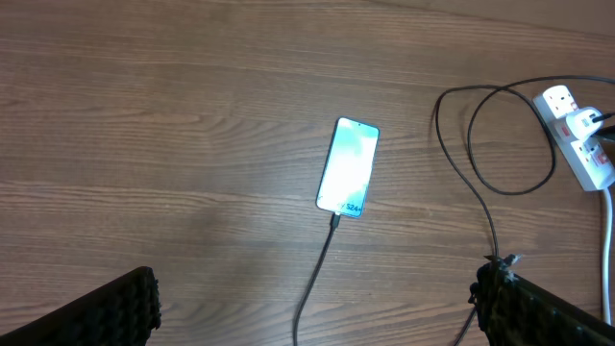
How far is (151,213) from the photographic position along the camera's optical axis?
46.3 cm

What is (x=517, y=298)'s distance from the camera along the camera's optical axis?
78 mm

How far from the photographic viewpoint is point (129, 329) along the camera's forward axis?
8.1 centimetres

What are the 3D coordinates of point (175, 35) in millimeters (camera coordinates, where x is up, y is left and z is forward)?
(231, 222, 518)

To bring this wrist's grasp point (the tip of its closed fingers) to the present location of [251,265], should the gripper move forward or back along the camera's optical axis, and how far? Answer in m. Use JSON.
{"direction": "forward", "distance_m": 0.377}

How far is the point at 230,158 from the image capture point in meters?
0.50

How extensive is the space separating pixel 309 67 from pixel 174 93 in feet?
0.75

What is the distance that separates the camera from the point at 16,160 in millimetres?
448

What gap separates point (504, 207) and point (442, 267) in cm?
16.3

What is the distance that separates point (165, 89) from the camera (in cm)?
49.9

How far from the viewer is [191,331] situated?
44.5 centimetres

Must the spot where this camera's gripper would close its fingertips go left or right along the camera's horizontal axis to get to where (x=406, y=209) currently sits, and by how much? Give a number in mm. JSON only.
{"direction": "right", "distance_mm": 167}

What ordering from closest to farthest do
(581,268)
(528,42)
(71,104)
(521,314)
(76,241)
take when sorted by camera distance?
1. (521,314)
2. (76,241)
3. (71,104)
4. (581,268)
5. (528,42)

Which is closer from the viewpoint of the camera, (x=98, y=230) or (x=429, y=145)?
(x=98, y=230)

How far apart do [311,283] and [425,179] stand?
26.0 centimetres

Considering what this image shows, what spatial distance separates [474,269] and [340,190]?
26.6 centimetres

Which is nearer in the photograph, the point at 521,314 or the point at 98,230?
the point at 521,314

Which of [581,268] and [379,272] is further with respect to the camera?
[581,268]

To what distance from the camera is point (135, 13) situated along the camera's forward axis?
1.685ft

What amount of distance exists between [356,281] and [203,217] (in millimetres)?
257

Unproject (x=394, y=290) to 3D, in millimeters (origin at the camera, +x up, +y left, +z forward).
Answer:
(-188, -138, 499)

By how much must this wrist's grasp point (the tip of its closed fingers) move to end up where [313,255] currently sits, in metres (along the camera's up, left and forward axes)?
(-0.094, -0.010, 0.394)

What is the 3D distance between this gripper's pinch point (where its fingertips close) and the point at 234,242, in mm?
402

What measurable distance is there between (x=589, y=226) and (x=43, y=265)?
2.964 feet

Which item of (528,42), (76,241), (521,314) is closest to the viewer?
(521,314)

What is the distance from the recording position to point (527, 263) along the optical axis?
21.35 inches

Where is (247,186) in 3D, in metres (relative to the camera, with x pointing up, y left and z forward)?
(-0.021, 0.095, 0.492)
